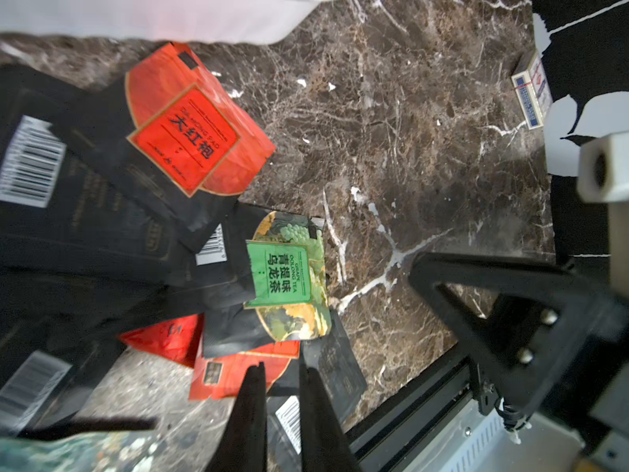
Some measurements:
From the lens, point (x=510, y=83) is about 40.7 cm away.
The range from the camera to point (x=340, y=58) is 21.5 cm.
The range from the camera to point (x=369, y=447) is 23.2 cm.
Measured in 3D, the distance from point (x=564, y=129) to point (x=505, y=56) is 23.5 cm.
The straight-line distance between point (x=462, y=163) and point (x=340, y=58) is 19.6 cm.
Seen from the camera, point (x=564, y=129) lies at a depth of 53.2 cm.
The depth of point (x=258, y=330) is 14.9 cm.
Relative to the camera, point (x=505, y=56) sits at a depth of 40.1 cm.
